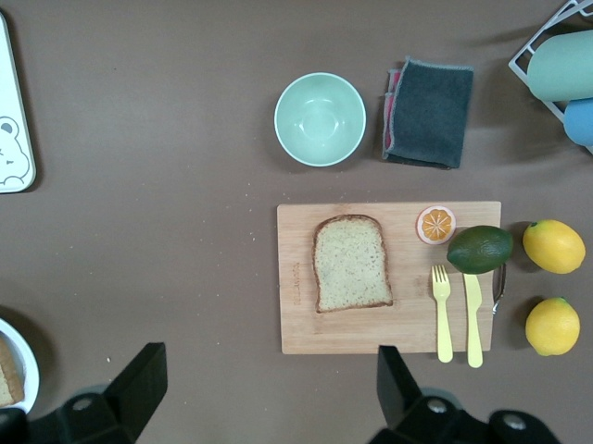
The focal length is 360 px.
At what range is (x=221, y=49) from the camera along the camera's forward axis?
1.671 ft

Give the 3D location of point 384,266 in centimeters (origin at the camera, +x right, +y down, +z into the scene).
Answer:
(12.8, 6.5, 53.7)

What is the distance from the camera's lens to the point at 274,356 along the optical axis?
584 millimetres

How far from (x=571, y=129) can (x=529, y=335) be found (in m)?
0.30

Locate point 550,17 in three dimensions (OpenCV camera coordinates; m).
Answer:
(0.349, -0.286, 0.493)

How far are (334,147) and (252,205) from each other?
0.15m

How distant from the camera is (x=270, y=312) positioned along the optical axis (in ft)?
1.88

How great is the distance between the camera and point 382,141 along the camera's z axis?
0.52 meters

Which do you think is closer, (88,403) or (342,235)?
(88,403)

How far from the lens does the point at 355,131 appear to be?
0.48 meters

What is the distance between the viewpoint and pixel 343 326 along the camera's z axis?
1.832 feet

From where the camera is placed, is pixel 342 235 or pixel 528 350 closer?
pixel 342 235

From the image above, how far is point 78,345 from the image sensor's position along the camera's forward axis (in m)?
0.59

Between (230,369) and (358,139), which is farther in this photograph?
(230,369)

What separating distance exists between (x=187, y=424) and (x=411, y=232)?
49.4 centimetres

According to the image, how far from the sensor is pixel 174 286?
1.867 feet

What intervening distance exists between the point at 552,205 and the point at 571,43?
0.23 metres

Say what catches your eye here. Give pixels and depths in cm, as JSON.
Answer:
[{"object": "wooden cutting board", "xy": [300, 314], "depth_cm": 55.8}, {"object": "speckled light-brown bread slice", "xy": [351, 263], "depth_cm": 53.9}]
